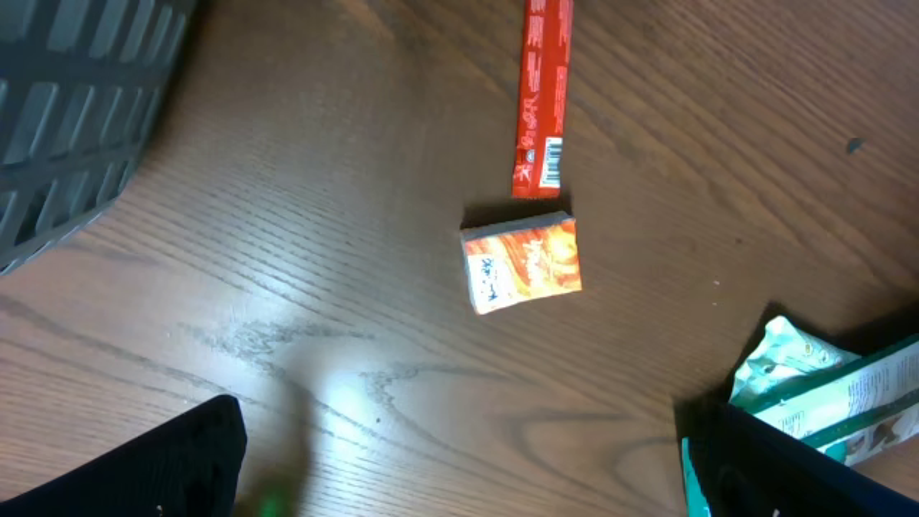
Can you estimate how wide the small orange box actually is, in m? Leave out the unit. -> 0.071
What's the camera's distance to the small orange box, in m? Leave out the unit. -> 0.294
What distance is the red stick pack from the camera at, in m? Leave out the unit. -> 0.302
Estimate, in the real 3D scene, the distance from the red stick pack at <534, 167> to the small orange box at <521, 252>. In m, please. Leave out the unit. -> 0.056
